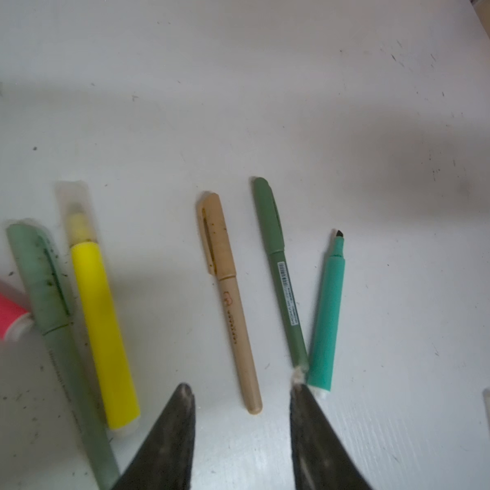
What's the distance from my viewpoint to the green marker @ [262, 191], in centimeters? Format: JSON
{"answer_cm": 21.2}
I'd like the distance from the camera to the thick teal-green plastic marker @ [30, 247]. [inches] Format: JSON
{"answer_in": 5.9}
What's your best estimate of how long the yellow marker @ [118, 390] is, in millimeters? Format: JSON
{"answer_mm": 137}
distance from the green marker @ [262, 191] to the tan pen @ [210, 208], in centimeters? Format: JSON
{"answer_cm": 4.6}
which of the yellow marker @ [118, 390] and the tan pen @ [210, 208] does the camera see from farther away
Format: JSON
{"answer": "tan pen"}
